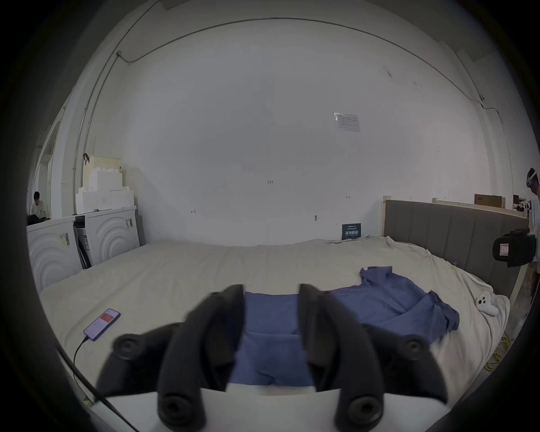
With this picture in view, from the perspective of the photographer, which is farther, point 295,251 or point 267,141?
point 267,141

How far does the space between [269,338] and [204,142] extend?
133.7 centimetres

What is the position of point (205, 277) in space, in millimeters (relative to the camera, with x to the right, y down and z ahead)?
(-289, 271, 641)

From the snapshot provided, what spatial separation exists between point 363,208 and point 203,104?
1639 mm

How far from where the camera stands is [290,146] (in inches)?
44.47

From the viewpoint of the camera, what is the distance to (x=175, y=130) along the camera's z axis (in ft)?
3.706

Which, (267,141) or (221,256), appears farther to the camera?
(267,141)

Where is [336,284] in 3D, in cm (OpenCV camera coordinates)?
(25.7, 26.4, 55.2)

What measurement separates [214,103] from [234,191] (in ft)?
2.654

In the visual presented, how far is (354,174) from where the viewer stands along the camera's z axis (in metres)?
1.137

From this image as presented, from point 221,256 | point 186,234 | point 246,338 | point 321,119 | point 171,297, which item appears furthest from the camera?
point 186,234

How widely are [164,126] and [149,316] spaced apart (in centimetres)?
152.9

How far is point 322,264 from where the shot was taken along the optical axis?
0.751 meters

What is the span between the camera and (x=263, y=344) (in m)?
0.307

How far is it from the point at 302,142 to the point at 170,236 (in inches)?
54.09

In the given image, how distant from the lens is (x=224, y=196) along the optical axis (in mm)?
1196

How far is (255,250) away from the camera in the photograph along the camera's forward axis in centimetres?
102.1

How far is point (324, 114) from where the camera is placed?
1079 millimetres

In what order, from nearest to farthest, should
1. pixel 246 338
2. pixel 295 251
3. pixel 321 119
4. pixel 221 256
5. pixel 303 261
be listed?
1. pixel 246 338
2. pixel 303 261
3. pixel 221 256
4. pixel 295 251
5. pixel 321 119

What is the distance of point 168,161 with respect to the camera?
117.0 cm

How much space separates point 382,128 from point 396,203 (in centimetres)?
71.8

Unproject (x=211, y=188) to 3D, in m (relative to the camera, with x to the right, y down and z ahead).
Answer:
(-0.469, -0.227, 1.191)

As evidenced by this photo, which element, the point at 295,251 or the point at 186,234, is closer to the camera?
the point at 295,251
